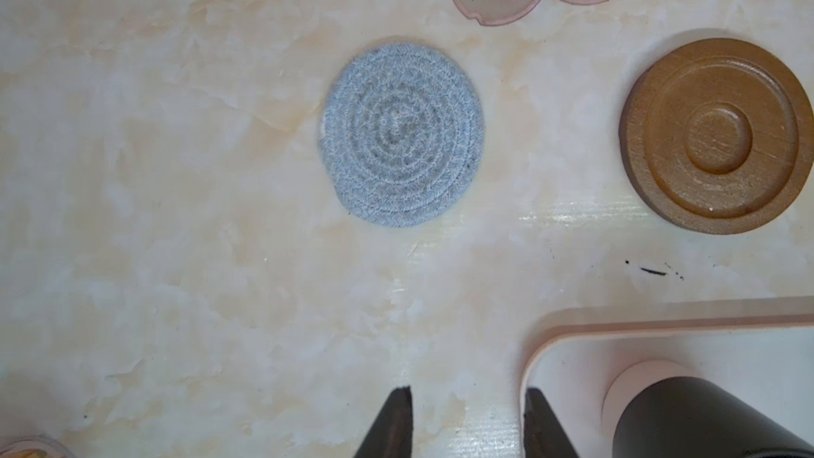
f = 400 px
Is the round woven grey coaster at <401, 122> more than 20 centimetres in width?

no

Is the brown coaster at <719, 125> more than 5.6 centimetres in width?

yes

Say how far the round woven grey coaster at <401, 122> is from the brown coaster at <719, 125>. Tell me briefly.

Somewhere around 19.3 centimetres.

